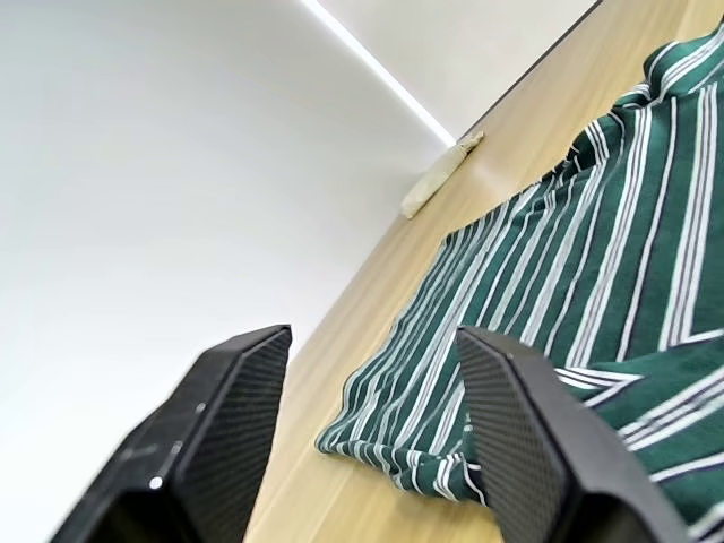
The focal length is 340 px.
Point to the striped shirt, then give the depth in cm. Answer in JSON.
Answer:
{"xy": [588, 260], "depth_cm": 20.6}

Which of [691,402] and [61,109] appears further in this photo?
[61,109]

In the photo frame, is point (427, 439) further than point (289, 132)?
No

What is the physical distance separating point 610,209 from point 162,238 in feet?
2.282

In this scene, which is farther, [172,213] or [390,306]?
[172,213]

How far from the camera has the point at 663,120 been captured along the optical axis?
0.771 feet

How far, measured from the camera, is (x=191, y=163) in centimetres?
70.0

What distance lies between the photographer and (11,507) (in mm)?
473

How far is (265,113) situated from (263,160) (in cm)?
12.0

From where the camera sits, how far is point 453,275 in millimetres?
383

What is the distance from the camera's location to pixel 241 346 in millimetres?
76

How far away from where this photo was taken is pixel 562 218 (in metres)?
0.264

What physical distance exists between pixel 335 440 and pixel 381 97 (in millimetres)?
937

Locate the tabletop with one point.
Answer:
[373,273]

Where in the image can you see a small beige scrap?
(441, 177)

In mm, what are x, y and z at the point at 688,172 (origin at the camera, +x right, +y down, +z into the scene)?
(179, -66, 189)

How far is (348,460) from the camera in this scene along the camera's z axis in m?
0.295

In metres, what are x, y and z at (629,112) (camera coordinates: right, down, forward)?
(0.205, -0.140, 0.267)

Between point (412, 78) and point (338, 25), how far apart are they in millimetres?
244

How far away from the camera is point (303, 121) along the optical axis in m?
0.833
